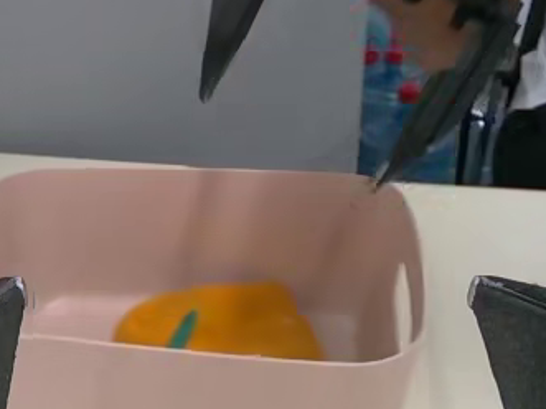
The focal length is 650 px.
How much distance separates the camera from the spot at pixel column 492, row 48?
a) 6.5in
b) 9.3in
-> b
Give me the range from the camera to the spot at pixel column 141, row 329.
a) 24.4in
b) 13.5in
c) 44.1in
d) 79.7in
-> b
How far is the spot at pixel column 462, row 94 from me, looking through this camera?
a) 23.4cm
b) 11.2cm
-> a
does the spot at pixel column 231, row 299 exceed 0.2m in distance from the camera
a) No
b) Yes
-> b
